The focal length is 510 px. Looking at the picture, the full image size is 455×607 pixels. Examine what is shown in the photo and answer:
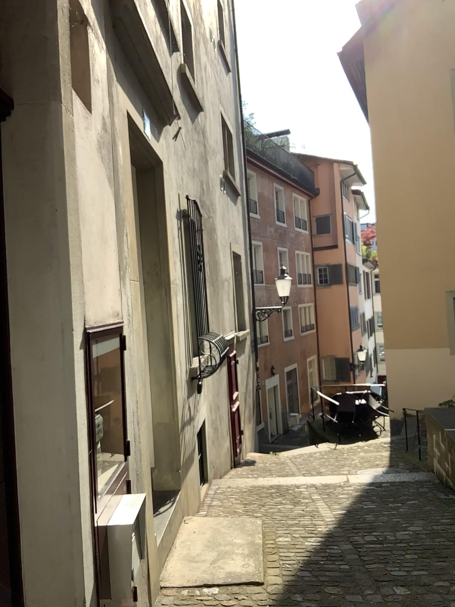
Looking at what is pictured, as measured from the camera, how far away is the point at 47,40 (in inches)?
70.0

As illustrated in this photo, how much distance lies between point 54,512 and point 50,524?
44 millimetres

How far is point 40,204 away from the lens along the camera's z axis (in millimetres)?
1769

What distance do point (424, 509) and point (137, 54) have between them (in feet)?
13.9

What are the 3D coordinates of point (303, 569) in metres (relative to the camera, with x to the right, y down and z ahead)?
(0.48, 1.72, 3.26)

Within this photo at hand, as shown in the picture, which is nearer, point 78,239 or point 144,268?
point 78,239

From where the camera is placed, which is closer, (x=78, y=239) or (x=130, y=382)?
(x=78, y=239)

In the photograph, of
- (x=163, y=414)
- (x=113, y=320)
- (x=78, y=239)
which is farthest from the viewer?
(x=163, y=414)

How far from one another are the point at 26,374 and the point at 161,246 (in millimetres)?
2790

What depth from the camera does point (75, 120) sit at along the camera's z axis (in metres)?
2.05

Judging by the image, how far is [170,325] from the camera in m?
4.34

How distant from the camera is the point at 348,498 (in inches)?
190

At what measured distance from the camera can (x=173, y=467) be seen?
4.25 metres

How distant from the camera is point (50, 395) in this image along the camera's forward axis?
177cm

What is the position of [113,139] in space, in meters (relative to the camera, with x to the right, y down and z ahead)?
(-0.57, -0.81, 2.54)

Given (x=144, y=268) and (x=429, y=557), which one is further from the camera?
(x=144, y=268)

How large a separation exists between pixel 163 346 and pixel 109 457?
181 cm

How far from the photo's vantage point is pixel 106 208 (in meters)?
2.34

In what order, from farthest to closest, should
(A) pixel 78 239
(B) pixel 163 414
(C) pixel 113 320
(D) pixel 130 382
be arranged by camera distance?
(B) pixel 163 414
(D) pixel 130 382
(C) pixel 113 320
(A) pixel 78 239

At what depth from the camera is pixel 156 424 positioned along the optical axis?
4172 mm

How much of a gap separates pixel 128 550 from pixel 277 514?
254cm

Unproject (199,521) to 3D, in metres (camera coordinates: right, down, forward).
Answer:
(-0.24, 1.77, 4.08)

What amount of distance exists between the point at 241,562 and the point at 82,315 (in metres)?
2.29
